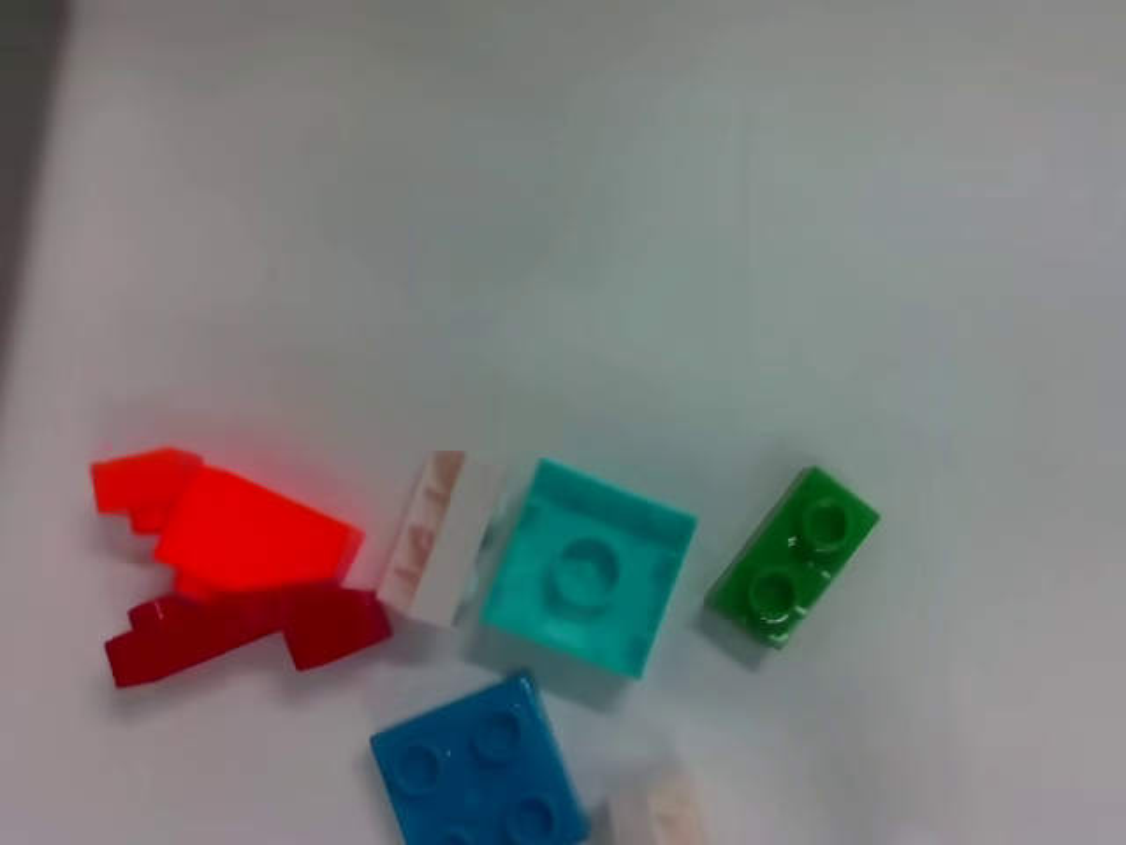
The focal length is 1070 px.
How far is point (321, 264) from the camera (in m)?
0.217
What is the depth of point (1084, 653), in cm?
20.3
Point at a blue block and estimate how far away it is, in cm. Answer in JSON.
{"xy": [479, 777], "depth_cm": 19.4}
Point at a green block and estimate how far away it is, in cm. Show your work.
Position in the image: (794, 555)
Edge pixels: (738, 628), (846, 488)
Span in the image = sqrt((846 - 738)^2 + (628 - 488)^2) = 177 px
Real span: about 3.3 cm
Depth = focal length * real span / span in the image = 1070 * 3.3 / 177 = 19.9 cm
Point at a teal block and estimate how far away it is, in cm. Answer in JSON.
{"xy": [586, 565], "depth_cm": 19.9}
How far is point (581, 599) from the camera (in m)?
0.197
